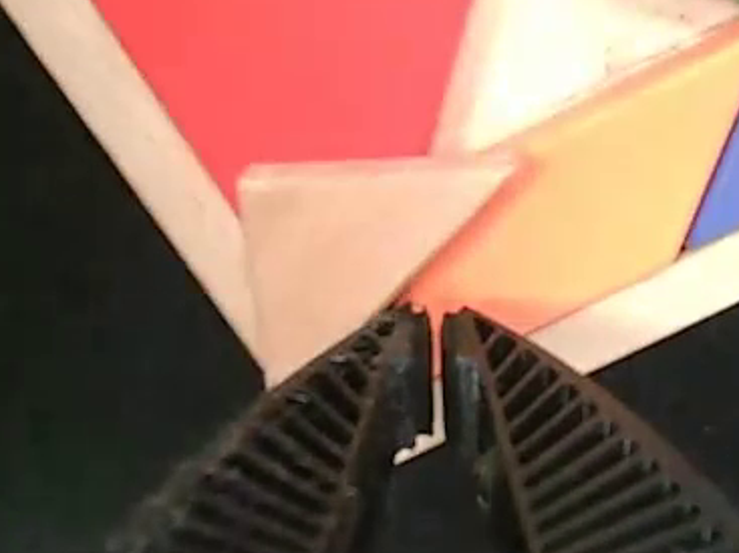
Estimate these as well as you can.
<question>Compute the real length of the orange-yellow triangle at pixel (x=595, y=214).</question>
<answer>4.9 centimetres</answer>
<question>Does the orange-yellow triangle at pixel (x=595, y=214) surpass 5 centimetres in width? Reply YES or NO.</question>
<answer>NO</answer>
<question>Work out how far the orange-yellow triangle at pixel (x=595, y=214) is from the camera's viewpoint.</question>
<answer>12.4 centimetres</answer>
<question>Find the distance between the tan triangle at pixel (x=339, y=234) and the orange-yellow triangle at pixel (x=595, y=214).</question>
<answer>3.5 centimetres</answer>
